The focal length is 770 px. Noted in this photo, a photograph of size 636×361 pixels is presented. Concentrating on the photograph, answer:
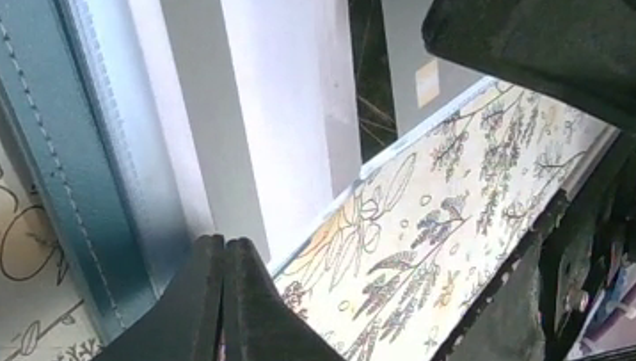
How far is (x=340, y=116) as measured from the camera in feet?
0.569

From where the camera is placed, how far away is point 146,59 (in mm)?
121

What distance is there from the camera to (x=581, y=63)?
0.153 metres

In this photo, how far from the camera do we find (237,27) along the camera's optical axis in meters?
0.137

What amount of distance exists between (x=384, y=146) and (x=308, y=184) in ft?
0.100

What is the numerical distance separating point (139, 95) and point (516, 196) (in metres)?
0.218

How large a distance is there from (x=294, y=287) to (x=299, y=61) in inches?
2.42

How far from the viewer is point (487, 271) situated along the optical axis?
30.6 centimetres

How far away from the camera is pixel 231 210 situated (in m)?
0.152

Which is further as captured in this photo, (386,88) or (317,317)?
(317,317)

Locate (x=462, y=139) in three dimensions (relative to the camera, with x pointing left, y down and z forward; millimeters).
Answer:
(-46, -14, 255)

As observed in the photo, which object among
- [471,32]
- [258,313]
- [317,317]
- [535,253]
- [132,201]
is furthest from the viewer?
[535,253]

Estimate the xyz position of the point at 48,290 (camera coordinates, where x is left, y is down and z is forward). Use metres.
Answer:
(0.046, 0.019, 0.127)

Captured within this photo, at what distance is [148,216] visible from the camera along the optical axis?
132 mm

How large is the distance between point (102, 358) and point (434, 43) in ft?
0.309

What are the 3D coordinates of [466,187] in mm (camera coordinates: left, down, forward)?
(-50, 2, 268)

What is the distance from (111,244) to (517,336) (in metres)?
0.261

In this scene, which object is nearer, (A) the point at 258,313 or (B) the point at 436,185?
(A) the point at 258,313

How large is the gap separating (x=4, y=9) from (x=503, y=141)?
215 mm

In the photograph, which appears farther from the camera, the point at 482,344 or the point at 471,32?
the point at 482,344

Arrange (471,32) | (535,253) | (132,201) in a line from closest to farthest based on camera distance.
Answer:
(132,201) < (471,32) < (535,253)

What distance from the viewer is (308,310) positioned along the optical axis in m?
0.200

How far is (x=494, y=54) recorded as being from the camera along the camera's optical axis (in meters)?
0.151
